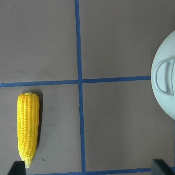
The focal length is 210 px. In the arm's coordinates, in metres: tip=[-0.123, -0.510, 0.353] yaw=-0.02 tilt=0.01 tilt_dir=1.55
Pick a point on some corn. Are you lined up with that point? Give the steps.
Corn: at (28, 128)
Going straight down, the gripper lands at: (75, 101)
Error right in the image ≈ -0.112 m
Error up in the image ≈ -0.058 m
Image right, in the arm's axes = (cos(yaw), sin(yaw)) = (cos(-0.02), sin(-0.02)) = (1.000, -0.020)
Image up, in the arm's axes = (-sin(yaw), cos(yaw)) = (0.020, 1.000)
Move = error right × image right + error up × image up = -0.112 × (1.000, -0.020) + (-0.058) × (0.020, 1.000) = (-0.113, -0.056) m
New position = tip + move = (-0.123, -0.510) + (-0.113, -0.056) = (-0.236, -0.566) m
Length of the move = √((-0.113)² + (-0.056)²) = 0.126 m
Lined up (within 0.02 m)? 0.126 ≥ 0.02, so no
